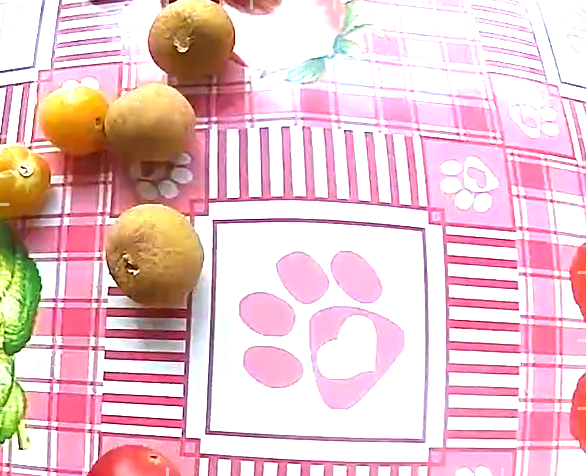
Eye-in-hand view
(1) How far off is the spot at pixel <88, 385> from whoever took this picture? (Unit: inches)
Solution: Somewhere near 6.0 in.
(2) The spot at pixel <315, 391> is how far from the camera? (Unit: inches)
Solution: Estimated at 6.1 in.
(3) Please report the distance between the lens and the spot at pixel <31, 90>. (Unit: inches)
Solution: About 7.0 in from the camera.
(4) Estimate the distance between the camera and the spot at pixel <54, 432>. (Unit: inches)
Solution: 5.8 in or so.
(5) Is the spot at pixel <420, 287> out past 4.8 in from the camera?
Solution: Yes
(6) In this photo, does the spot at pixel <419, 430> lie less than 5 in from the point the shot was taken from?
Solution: No
